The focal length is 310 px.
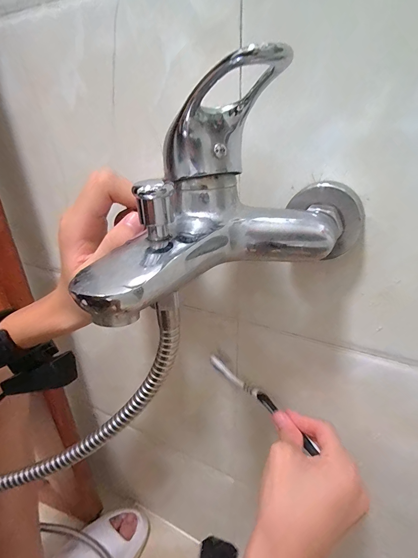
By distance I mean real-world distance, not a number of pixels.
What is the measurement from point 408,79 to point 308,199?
93 millimetres

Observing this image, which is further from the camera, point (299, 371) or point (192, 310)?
point (192, 310)

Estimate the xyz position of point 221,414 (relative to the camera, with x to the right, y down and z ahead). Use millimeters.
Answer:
(18, 191, 431)

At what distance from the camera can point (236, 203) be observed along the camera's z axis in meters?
0.206

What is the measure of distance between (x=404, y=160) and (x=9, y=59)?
41.1 centimetres

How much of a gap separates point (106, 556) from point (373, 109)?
797 millimetres

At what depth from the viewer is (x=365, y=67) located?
0.679 feet

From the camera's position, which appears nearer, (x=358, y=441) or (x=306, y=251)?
(x=306, y=251)

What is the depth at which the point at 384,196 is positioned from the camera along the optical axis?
22.7 cm

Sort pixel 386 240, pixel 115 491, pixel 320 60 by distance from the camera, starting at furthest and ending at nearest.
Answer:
pixel 115 491
pixel 386 240
pixel 320 60

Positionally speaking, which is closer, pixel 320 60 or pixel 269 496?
pixel 320 60

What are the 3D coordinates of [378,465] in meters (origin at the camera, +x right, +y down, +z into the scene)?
(0.184, 0.202, 0.333)

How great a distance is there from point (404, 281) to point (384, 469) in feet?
0.729

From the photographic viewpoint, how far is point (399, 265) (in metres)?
0.242

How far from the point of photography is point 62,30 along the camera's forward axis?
0.298 meters

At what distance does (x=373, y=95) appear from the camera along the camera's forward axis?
0.209 m

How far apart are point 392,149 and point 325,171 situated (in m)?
0.045

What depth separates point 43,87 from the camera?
1.090ft

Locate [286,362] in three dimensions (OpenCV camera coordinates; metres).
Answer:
(0.084, 0.091, 0.333)

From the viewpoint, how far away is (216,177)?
19.5cm

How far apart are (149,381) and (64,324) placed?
0.344 ft

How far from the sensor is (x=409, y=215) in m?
0.225

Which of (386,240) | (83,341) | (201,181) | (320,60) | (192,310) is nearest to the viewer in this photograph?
(201,181)
